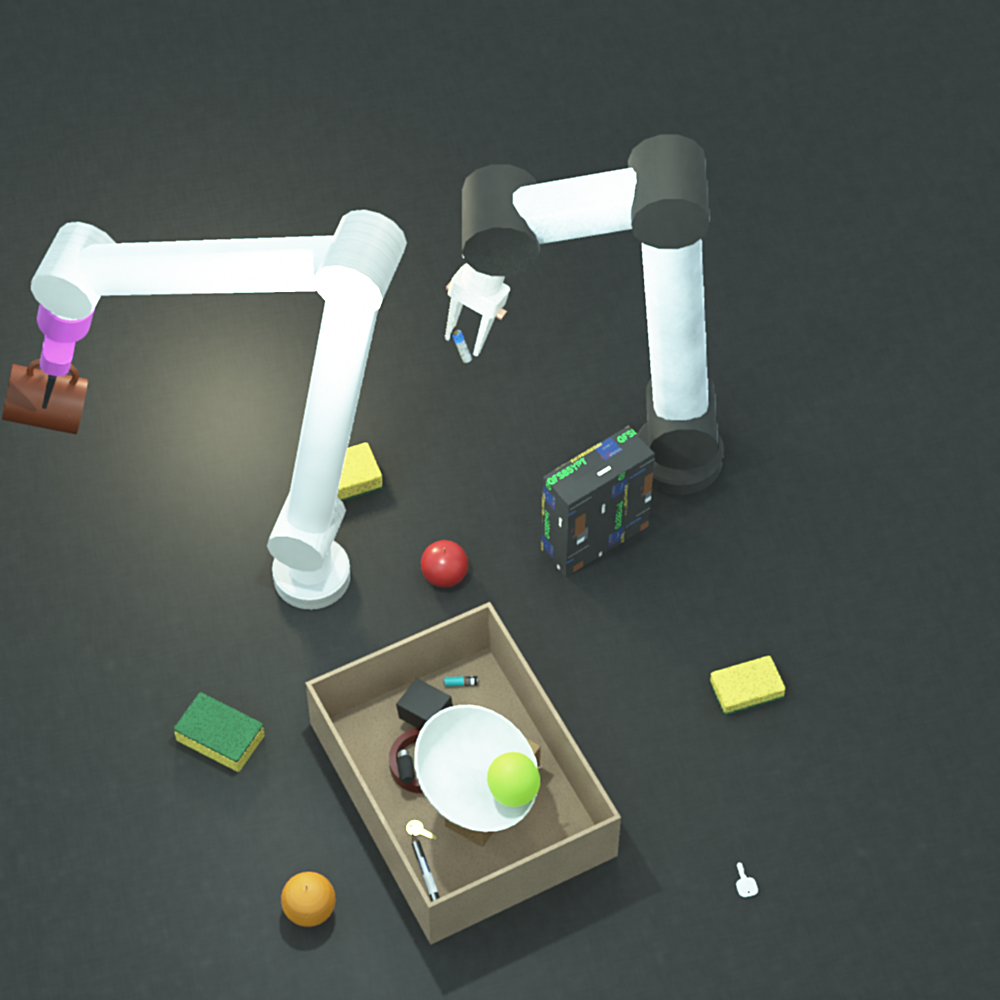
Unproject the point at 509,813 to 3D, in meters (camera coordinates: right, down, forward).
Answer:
(0.013, 0.445, 3.553)

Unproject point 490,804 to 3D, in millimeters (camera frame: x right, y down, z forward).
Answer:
(-14, 434, 3570)

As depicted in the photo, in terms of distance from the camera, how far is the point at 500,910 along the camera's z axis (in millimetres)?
3549

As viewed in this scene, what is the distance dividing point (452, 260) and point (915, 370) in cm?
79.5

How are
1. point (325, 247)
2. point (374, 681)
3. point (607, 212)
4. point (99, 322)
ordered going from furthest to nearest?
point (99, 322)
point (374, 681)
point (607, 212)
point (325, 247)

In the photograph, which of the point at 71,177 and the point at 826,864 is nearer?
the point at 826,864

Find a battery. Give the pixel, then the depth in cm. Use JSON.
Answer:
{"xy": [460, 681], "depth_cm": 374.6}

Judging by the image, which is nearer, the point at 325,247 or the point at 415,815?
the point at 325,247

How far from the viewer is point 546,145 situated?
14.362 feet

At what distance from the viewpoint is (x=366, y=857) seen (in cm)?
360.0

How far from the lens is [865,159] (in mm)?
4360

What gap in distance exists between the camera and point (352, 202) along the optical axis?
4.30 metres

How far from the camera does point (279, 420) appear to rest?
13.253ft

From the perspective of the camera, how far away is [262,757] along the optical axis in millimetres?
3691

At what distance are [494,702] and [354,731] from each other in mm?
213

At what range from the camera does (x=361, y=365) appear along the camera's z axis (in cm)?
334.8

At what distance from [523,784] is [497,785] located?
0.04 m

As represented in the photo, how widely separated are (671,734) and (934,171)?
1.22m
